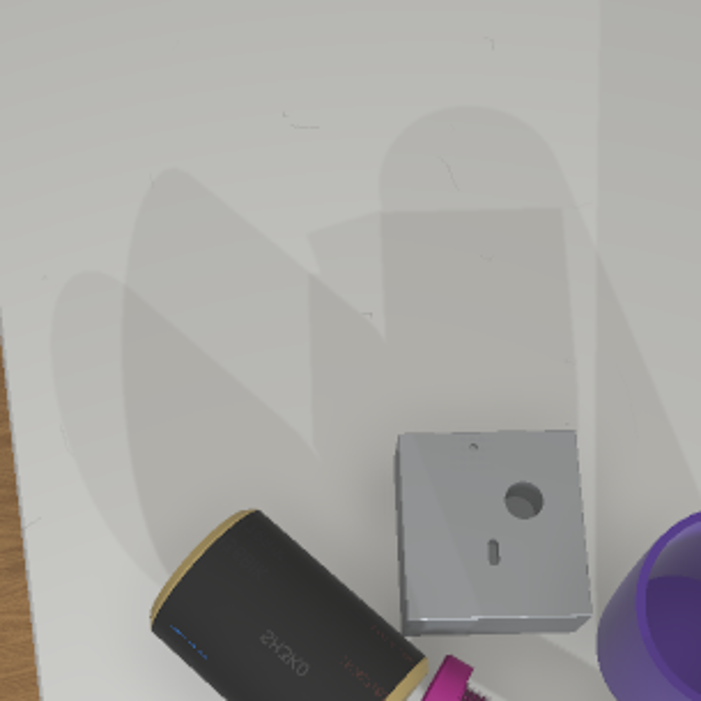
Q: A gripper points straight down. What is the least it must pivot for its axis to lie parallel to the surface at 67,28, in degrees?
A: Approximately 90 deg
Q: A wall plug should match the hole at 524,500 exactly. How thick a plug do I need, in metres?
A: Approximately 0.018 m
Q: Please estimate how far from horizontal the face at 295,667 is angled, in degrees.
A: Approximately 14 deg
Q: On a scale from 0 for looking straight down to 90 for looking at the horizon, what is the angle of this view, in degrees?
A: Approximately 20 deg
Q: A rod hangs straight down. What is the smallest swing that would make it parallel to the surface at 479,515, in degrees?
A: Approximately 90 deg
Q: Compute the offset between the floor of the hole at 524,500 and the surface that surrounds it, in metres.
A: Approximately 0.028 m
